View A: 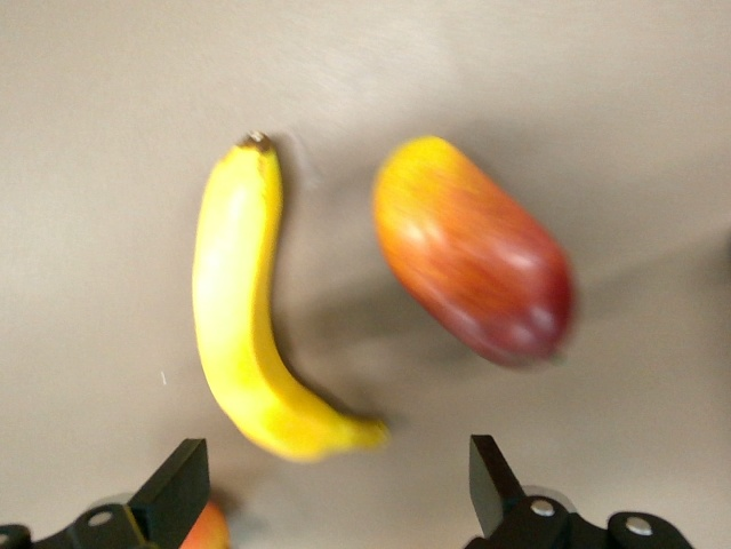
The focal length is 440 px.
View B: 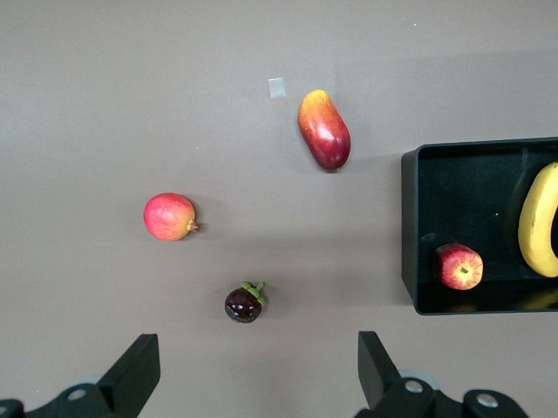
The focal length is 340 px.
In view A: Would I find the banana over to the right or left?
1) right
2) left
2
